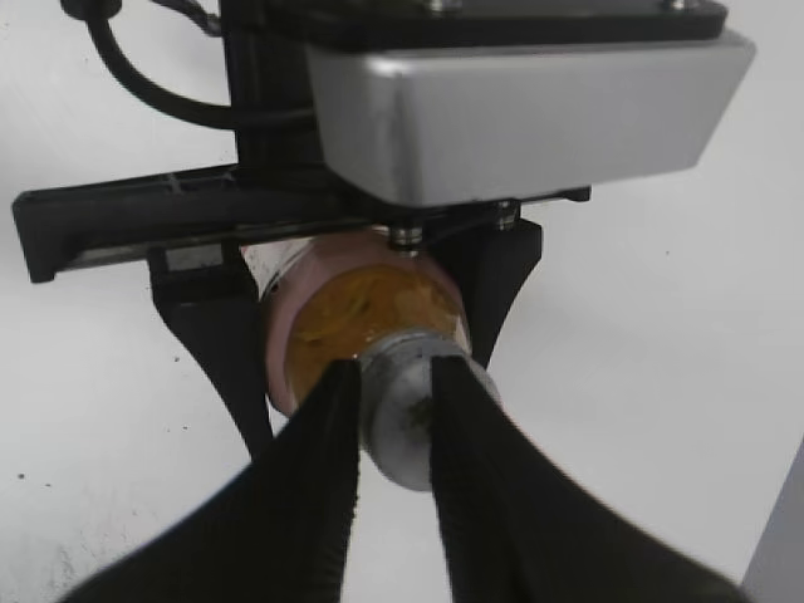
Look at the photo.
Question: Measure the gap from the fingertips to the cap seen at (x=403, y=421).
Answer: 1 cm.

